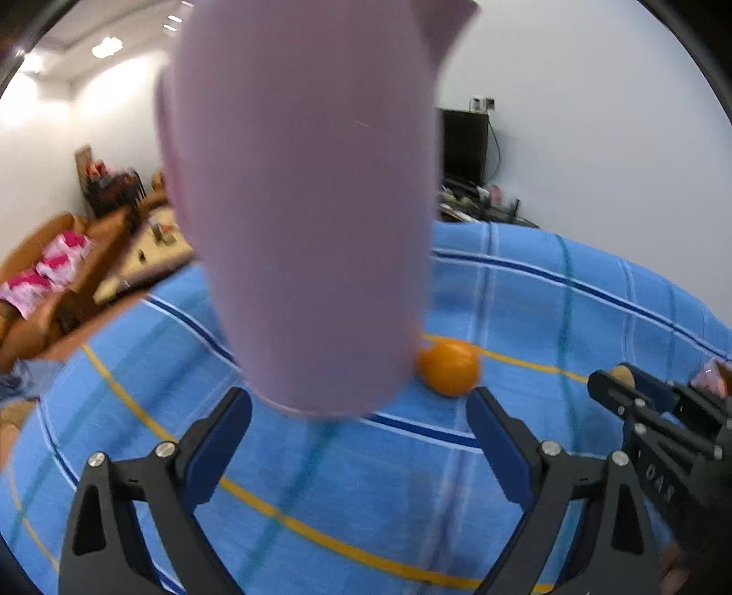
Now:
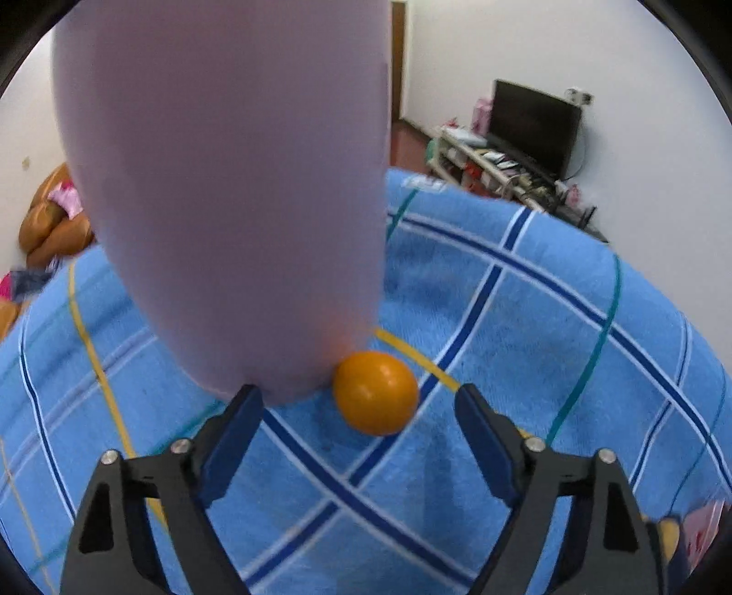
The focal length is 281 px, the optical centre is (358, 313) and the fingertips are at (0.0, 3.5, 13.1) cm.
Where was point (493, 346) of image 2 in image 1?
[501, 319]
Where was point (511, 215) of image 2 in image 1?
[480, 230]
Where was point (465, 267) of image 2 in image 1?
[462, 274]
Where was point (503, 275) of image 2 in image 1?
[491, 272]
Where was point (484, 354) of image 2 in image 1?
[497, 326]
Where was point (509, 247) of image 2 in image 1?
[488, 253]
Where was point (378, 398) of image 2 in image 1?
[460, 368]
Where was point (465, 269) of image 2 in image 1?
[463, 276]
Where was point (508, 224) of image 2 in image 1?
[481, 237]
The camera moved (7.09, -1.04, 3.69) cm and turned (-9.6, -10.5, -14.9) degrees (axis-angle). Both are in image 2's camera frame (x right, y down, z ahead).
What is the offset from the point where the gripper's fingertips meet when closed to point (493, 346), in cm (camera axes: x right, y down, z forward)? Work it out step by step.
In image 1: (501, 319)
Lens distortion: too large to triangulate
Depth by eye ≈ 13.7 cm
Right of the camera ≈ 7.2 cm
Down from the camera ≈ 1.8 cm
Offset = (right, down, depth) - fingertips = (7.2, 1.8, 13.7) - (0.0, 3.5, 13.1) = (7.2, -1.7, 0.6) cm
Would closing now pinch that exact spot? no
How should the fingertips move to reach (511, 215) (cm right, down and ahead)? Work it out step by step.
In image 1: (480, 230)
Lens distortion: large, but it has little effect on this depth
Corrected for the turn = (480, 230) rotated by (9.6, 10.5, 14.9) degrees = (585, 212)
Disparity in x = 585 - 511 = 74 px
Pixels from centre = 585 - 358 = 227 px
Depth = (focal length · move right - pixels from centre · move ahead) / disparity = (281 · 7.09 - 227 · 3.69) / 74 = (1992.29 - 837.63) / 74 = 1154.66 / 74 = 15.6 cm
Right of the camera ≈ 10.1 cm
Down from the camera ≈ -6.4 cm
Offset = (right, down, depth) - fingertips = (10.1, -6.4, 15.6) - (0.0, 3.5, 13.1) = (10.1, -9.9, 2.5) cm
Would closing now pinch that exact spot? no
